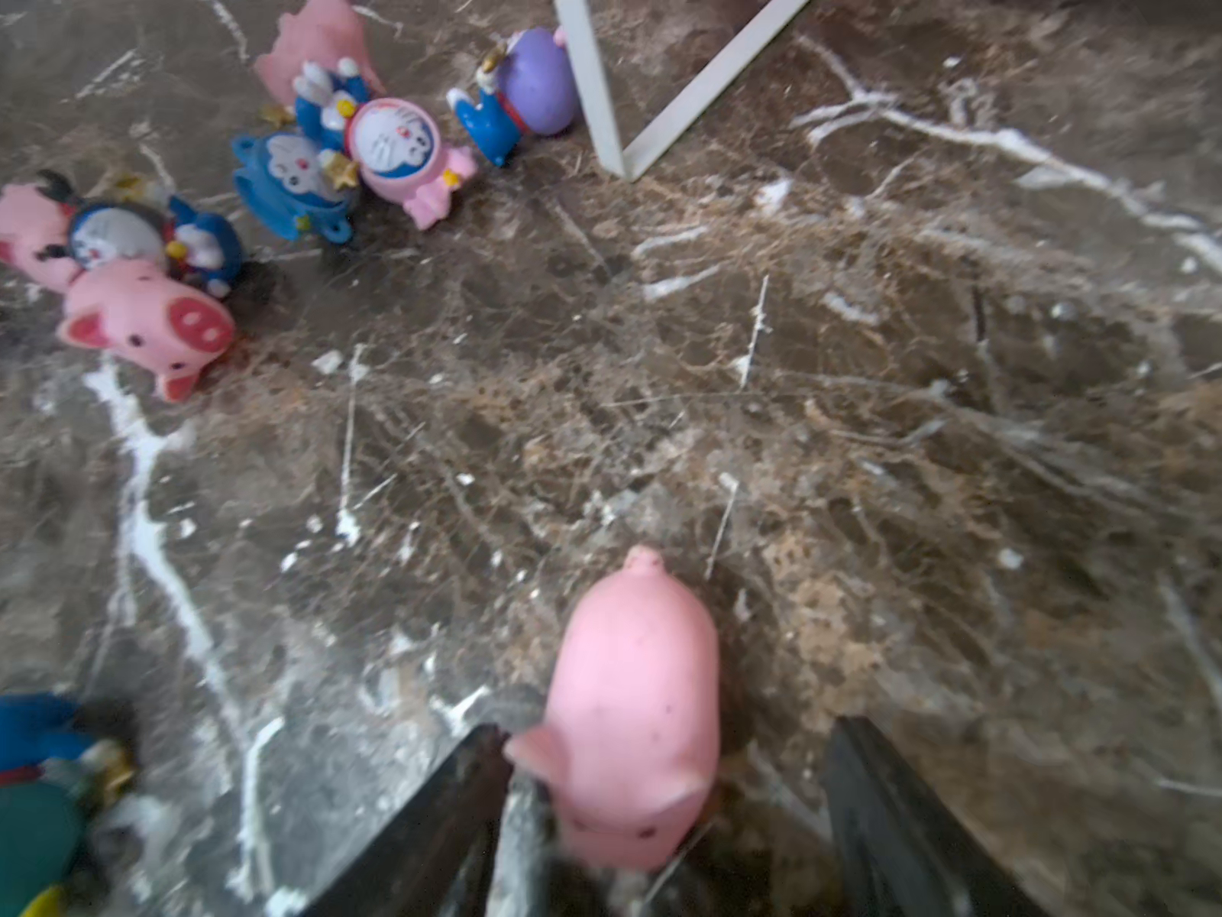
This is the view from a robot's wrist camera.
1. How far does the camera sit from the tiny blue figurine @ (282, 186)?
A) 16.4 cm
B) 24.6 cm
A
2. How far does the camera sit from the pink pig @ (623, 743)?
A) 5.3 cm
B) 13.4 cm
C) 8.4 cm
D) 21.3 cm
C
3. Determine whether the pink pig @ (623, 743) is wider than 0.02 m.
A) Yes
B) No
A
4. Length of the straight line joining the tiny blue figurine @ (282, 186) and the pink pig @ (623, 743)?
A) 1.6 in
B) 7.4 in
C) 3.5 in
B
